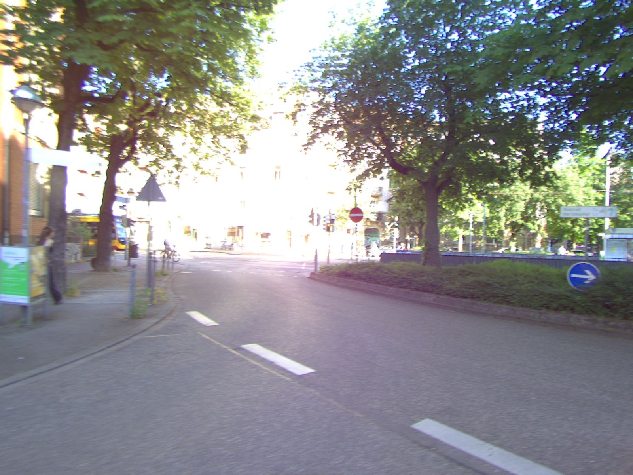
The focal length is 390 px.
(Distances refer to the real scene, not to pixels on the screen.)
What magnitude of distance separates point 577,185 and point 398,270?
34.2m

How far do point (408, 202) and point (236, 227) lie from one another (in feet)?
138

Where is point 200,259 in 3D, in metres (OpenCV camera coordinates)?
(-8.09, 1.45, 26.77)

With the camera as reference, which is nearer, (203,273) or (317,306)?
(317,306)

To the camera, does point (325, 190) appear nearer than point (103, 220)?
No

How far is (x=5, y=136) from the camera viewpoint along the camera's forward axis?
540 inches

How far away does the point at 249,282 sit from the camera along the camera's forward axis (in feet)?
43.8

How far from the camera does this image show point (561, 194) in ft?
135

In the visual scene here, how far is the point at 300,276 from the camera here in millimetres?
16638

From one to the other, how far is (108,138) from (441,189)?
45.8ft

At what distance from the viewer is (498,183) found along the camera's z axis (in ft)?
52.8

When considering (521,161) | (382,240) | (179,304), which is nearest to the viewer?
(179,304)

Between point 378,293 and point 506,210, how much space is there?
3520 centimetres

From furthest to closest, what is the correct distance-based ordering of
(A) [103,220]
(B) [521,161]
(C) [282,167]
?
1. (C) [282,167]
2. (A) [103,220]
3. (B) [521,161]

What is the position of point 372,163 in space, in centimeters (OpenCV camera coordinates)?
(221, -282, 1549)

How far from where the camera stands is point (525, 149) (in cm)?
1266

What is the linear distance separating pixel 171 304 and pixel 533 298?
8.04m

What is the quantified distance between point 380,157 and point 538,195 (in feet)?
101

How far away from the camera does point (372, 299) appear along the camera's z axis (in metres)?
10.6

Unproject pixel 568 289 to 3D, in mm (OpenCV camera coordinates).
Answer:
(5417, 1081, 8560)

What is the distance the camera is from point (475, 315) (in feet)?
28.2

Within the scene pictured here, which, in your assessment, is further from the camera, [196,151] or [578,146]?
[196,151]

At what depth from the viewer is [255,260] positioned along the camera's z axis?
87.3 feet
